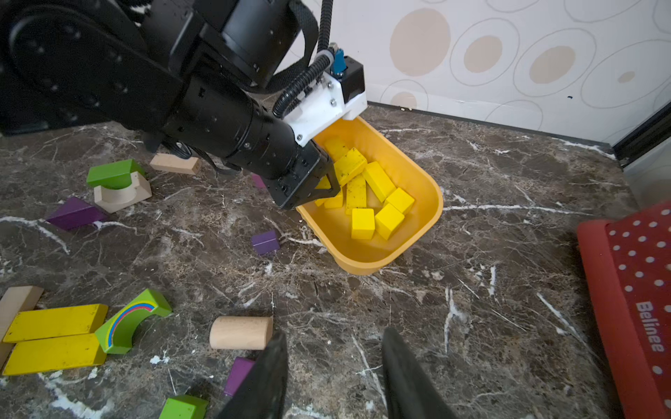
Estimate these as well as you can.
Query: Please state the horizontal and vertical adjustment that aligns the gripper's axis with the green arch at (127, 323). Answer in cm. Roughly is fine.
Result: left: 23 centimeters, down: 14 centimeters
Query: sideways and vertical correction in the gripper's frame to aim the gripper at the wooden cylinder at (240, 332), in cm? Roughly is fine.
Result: left: 10 centimeters, down: 13 centimeters
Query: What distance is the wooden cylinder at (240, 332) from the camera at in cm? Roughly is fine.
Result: 25 centimeters
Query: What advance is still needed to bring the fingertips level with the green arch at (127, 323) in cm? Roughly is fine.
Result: 12 centimeters
